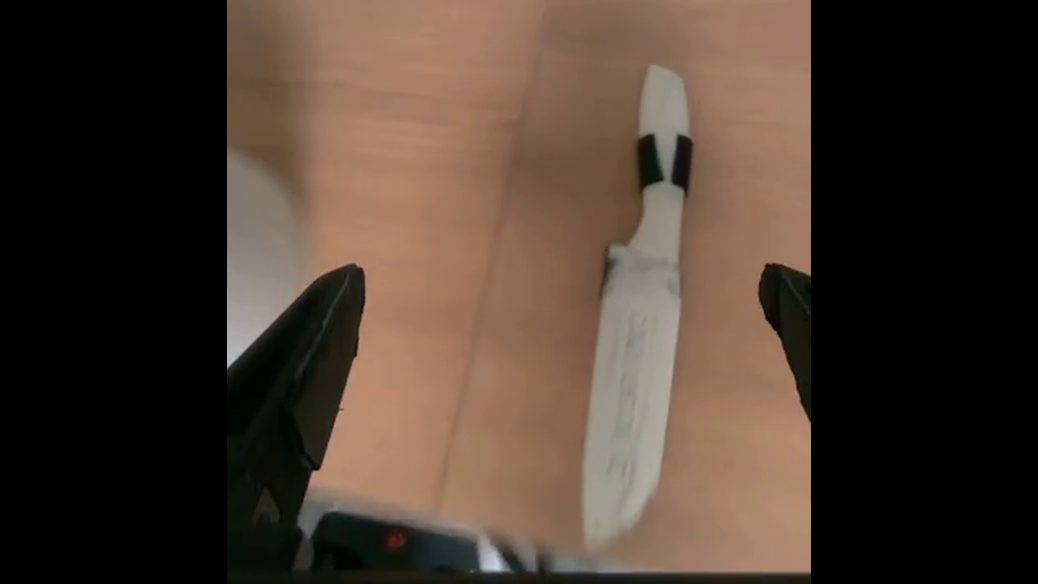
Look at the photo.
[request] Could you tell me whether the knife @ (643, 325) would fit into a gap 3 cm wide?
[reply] No.
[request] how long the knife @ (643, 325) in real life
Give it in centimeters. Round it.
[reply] 29 cm.
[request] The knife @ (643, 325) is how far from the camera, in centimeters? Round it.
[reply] 30 cm.
